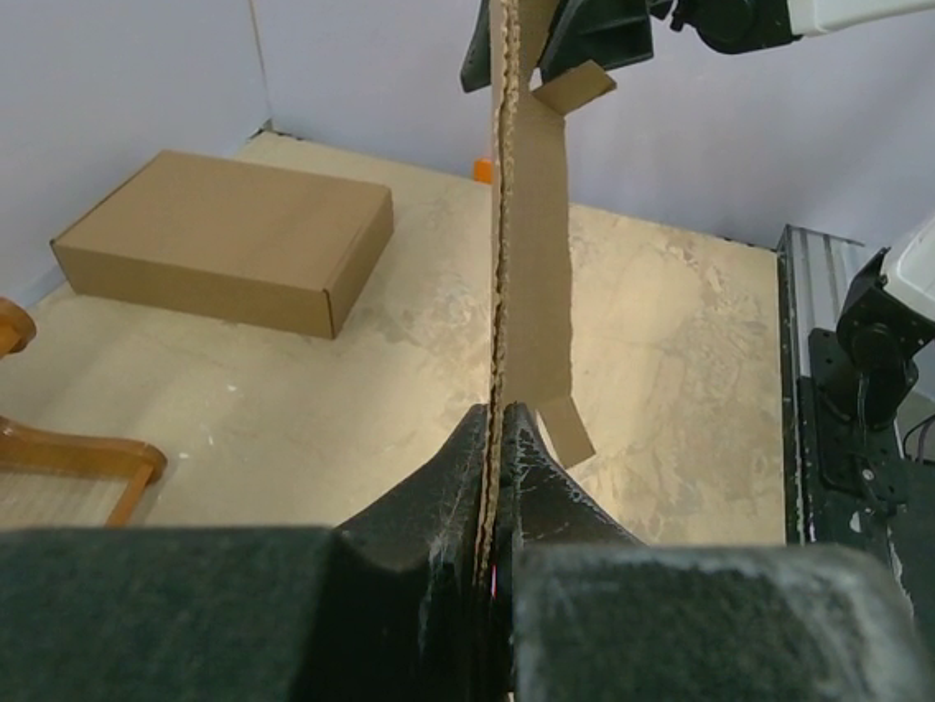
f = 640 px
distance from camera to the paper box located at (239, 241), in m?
~0.602 meters
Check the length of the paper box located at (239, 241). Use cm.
~27.4 centimeters
